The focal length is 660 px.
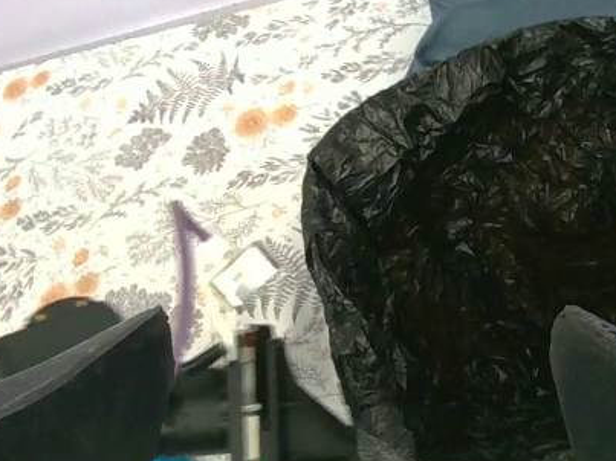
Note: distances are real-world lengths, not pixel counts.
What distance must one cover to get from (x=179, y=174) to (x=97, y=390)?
2.157ft

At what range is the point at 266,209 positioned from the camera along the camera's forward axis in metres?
0.69

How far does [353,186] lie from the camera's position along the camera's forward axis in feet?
1.14

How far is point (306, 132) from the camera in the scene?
2.348 feet

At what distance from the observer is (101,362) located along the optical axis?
0.373ft

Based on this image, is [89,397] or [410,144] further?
[410,144]

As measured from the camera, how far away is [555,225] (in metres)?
0.39

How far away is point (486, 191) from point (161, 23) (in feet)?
2.07

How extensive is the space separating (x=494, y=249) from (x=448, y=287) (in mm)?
37

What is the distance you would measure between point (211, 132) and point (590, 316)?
0.67 metres

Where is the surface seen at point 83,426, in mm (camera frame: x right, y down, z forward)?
(-35, 31, 106)

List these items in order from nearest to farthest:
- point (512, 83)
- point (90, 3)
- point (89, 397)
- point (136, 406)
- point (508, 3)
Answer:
point (89, 397), point (136, 406), point (512, 83), point (508, 3), point (90, 3)

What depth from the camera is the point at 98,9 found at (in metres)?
0.88

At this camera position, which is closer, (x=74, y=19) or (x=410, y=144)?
(x=410, y=144)

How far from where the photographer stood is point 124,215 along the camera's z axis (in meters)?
0.75

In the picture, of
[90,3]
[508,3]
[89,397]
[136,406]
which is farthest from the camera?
[90,3]

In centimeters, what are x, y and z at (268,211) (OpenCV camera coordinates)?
(-3.9, -1.9, 68.6)

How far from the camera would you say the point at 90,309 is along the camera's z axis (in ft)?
1.21

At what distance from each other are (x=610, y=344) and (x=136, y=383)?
0.290ft

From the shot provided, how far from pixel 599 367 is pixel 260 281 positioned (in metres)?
0.54

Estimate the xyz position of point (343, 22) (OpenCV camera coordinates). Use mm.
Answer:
(42, -242, 770)

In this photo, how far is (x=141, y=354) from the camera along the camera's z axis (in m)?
0.13

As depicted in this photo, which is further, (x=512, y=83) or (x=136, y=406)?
(x=512, y=83)
